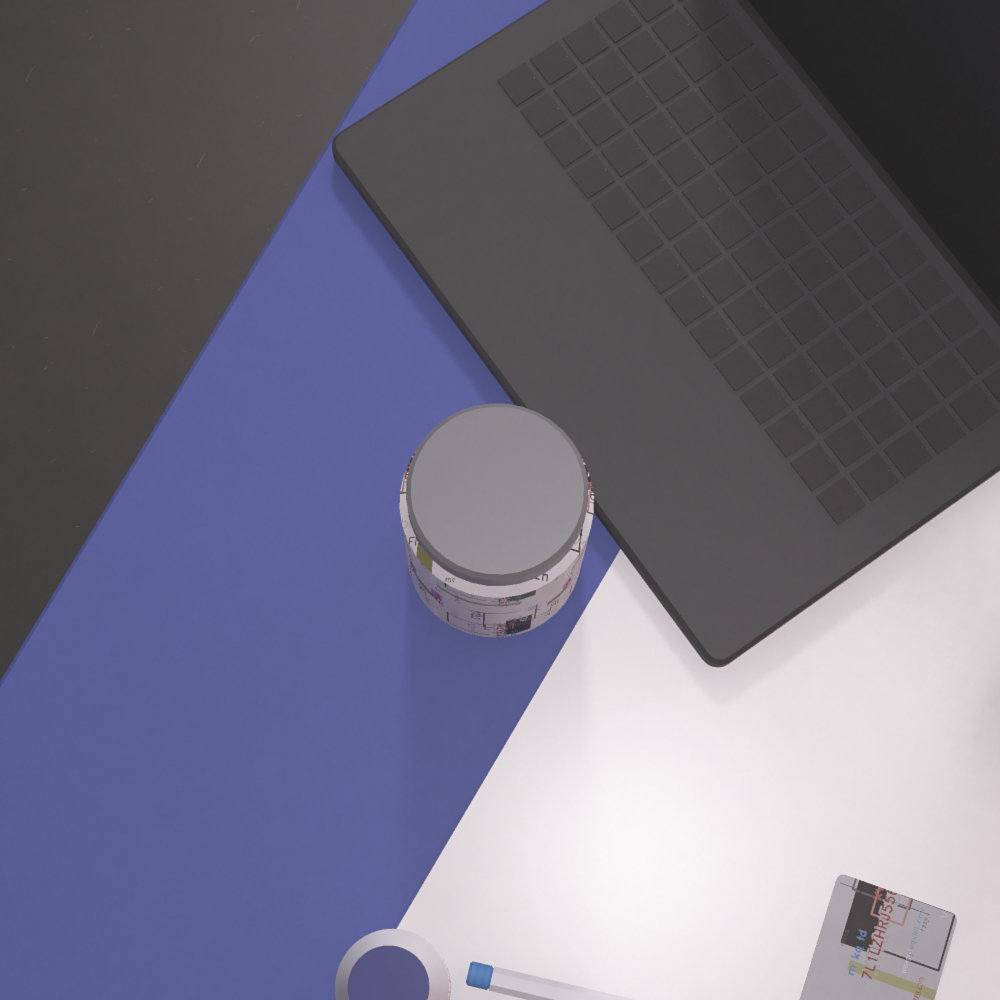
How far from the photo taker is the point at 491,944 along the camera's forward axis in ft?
2.700

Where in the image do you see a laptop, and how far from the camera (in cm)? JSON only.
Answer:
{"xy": [723, 271], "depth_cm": 88.6}

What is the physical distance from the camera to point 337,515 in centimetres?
87.0

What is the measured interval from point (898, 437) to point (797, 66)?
0.604 ft

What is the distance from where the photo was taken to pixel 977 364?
0.876 metres

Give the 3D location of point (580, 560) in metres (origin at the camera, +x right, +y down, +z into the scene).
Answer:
(0.033, 0.025, 0.799)

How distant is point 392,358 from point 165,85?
103.0cm

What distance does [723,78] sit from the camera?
91.0 centimetres

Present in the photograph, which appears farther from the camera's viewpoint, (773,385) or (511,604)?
(773,385)

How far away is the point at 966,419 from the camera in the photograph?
87.0cm

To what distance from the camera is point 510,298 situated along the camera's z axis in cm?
88.2

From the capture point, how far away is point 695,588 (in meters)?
0.850

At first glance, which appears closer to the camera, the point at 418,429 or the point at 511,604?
the point at 511,604

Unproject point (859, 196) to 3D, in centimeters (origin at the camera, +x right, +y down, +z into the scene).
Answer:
(16.7, -14.1, 89.6)

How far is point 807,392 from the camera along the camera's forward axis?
2.864 ft

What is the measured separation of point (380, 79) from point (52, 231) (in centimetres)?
93.9

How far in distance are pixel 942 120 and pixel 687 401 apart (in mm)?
164
